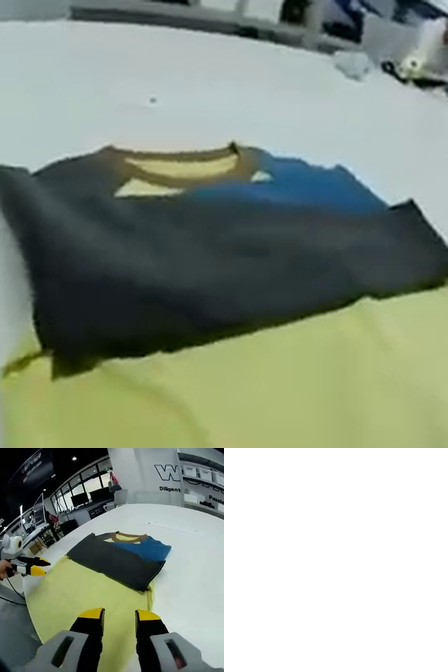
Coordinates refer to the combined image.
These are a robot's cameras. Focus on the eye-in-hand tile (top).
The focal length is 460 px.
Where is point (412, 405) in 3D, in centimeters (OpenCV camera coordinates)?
(9.7, 9.0, 20.7)

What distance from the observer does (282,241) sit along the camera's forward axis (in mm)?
300

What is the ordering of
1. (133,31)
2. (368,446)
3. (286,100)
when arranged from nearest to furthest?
1. (368,446)
2. (286,100)
3. (133,31)

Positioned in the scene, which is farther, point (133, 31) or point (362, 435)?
point (133, 31)

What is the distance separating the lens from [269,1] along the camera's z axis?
2449mm

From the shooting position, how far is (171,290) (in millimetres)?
226

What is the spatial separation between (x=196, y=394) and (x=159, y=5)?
7.251ft

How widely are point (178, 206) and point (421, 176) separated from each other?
36.3 cm

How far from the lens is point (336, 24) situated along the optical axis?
328.2 cm

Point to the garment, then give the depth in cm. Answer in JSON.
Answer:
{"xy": [219, 256], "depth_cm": 26.8}

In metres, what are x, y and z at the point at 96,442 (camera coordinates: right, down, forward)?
(-0.048, 0.080, 0.152)

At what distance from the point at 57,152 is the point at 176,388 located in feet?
0.786

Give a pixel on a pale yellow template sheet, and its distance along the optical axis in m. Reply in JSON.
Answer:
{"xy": [327, 440], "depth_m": 0.179}

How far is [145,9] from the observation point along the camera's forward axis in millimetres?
2022

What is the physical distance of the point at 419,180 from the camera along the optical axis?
0.522 metres

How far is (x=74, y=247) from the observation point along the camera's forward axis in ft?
0.720

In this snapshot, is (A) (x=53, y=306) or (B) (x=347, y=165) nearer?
(A) (x=53, y=306)

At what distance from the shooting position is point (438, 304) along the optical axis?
0.961 feet

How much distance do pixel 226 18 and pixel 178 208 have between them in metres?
2.349
